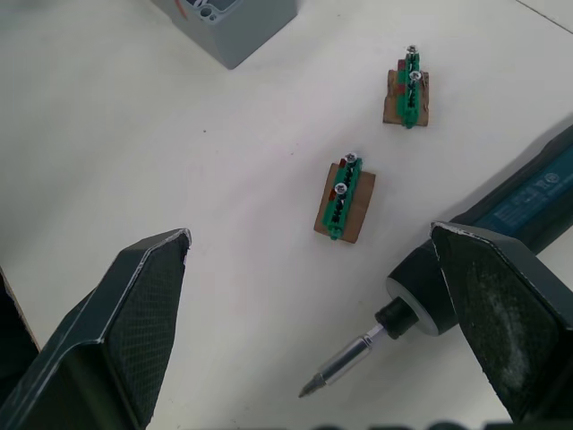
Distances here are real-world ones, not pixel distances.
Straight-line distance, the spot at (150, 329) to the spot at (369, 328): 131 mm.
The difference in camera distance, the spot at (108, 172) minus the spot at (150, 329), is 168 mm.
The z-distance from the camera to the spot at (369, 328) is 178 mm.
Between the spot at (331, 281) and the spot at (493, 248), the nearer to the camera turns out to be the spot at (493, 248).
